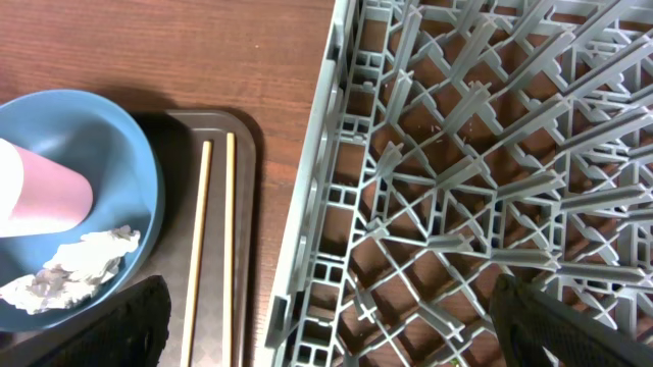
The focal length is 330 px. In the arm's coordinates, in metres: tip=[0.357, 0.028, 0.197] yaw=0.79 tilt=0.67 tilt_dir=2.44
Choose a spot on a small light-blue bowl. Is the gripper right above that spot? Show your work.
Small light-blue bowl: pixel (68, 125)
Where the gripper would land: (338, 275)
Offset right in the picture ≈ -0.258 m
Offset up in the picture ≈ 0.137 m
Picture right, in the arm's axes = (cos(yaw), sin(yaw)) = (cos(0.79), sin(0.79)) = (0.704, 0.710)
Picture up, in the arm's axes = (-sin(yaw), cos(yaw)) = (-0.710, 0.704)
Move = offset right × picture right + offset up × picture up = -0.258 × (0.704, 0.710) + 0.137 × (-0.710, 0.704) = (-0.279, -0.087) m
New position = tip + move = (0.357, 0.028) + (-0.279, -0.087) = (0.078, -0.059) m
Length of the move = √((-0.279)² + (-0.087)²) = 0.292 m
Lined up (within 0.02 m)? 0.292 ≥ 0.02, so no
